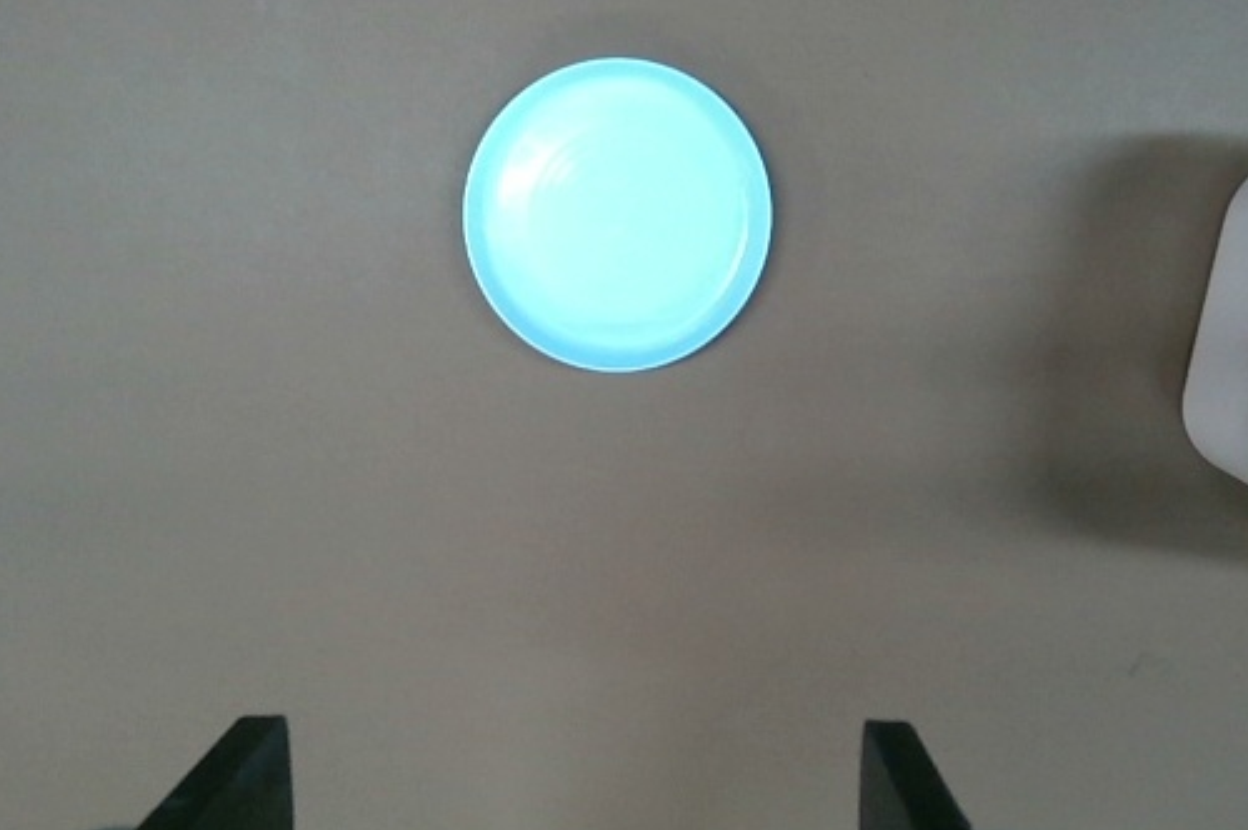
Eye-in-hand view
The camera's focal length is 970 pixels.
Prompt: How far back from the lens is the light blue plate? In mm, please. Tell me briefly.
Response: The camera is separated from the light blue plate by 588 mm.

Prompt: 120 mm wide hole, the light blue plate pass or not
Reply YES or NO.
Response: NO

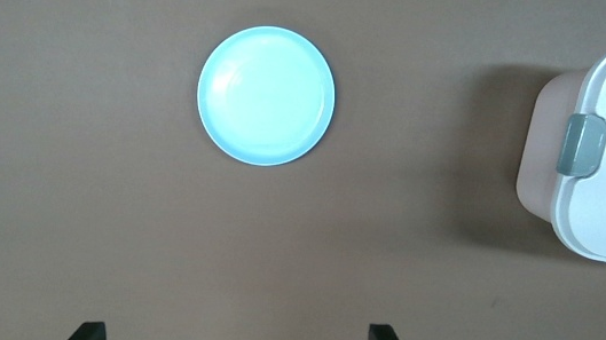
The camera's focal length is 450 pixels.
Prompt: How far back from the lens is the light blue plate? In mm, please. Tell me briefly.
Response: The camera is separated from the light blue plate by 606 mm.

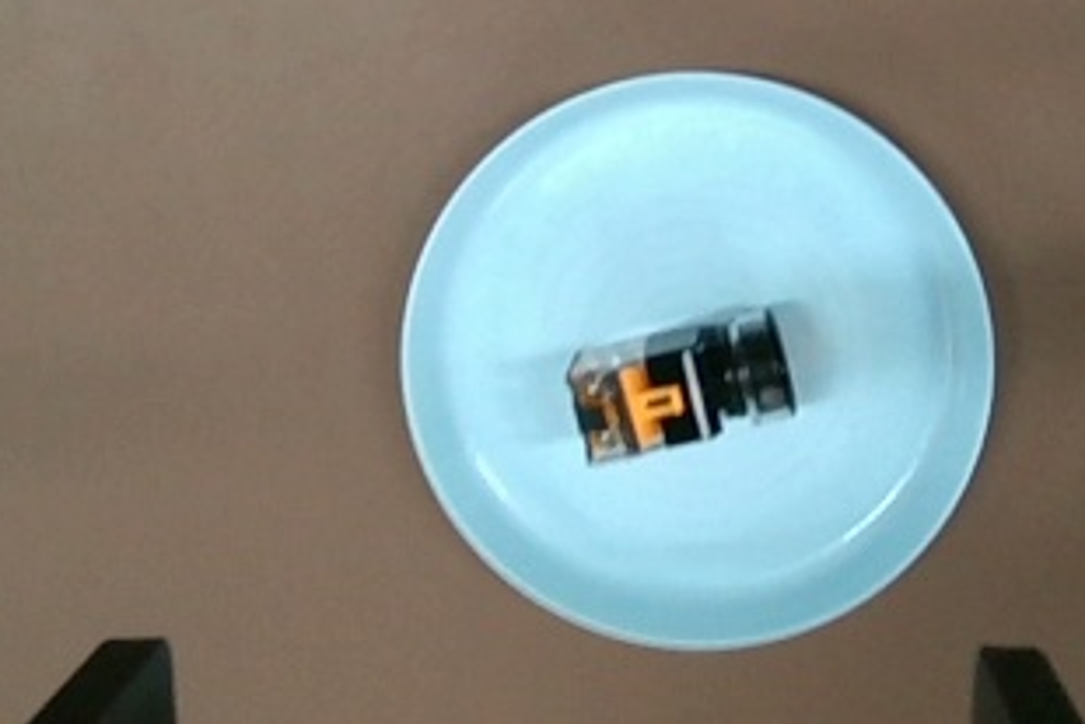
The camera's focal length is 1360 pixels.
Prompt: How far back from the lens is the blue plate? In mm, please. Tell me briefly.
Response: The camera is separated from the blue plate by 429 mm.

